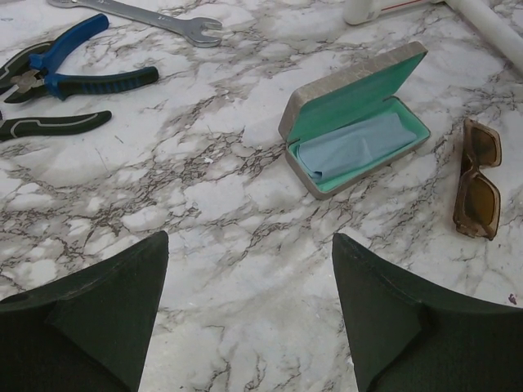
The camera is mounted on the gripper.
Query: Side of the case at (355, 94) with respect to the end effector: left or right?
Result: right
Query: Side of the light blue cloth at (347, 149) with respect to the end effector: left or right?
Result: right
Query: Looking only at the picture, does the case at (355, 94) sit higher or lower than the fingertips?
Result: Higher.
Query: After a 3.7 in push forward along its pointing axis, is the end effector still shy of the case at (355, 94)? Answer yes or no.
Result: Yes.
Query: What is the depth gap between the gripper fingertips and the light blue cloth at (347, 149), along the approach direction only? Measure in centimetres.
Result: 17.1
